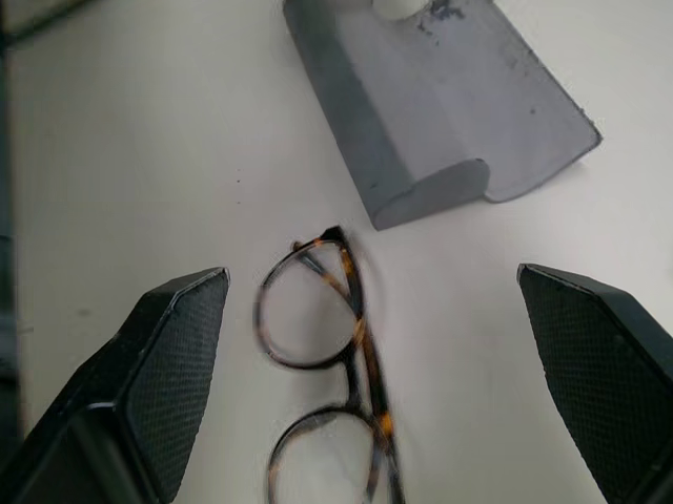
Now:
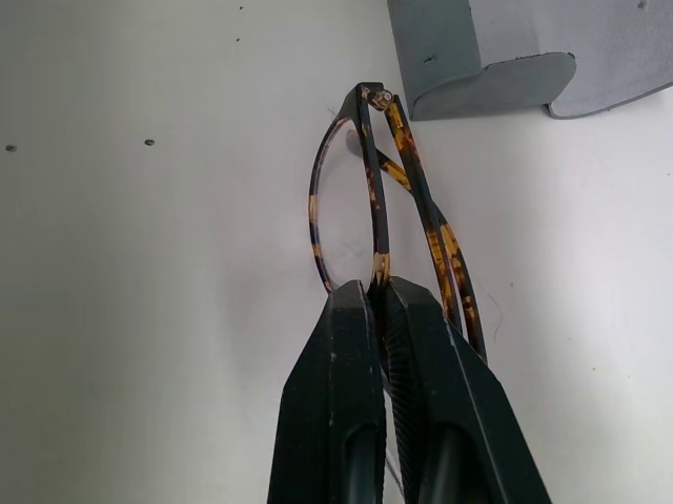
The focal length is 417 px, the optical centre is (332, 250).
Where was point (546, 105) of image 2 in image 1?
[482, 196]
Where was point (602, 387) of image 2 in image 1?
hidden
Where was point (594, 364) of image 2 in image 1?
hidden
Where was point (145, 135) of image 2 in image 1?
hidden
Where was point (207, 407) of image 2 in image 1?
out of view
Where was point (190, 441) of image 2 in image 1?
out of view
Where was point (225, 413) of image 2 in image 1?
out of view
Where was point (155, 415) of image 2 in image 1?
out of view
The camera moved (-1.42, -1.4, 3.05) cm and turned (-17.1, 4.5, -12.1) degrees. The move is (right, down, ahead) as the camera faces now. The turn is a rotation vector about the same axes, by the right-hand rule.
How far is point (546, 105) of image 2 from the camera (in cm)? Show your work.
Match in image 1: (482, 196)
Lens distortion: small
Without the rotation = (482, 196) rotated by (17.1, -4.5, 12.1) degrees = (478, 97)
Parallax in x = 478 - 546 = -68 px
Pixels from centre = 478 - 332 = 146 px
Depth = (focal length * move right - pixels from centre * move ahead) / parallax = (417 * (-1.42) - 146 * 3.05) / (-68) = (-592.14 - 445.3) / (-68) = -1037.44 / (-68) = 15.3 cm
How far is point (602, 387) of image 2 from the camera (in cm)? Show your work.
Match in image 1: hidden, so can't triangulate
Estimated depth ≈ 14.3 cm
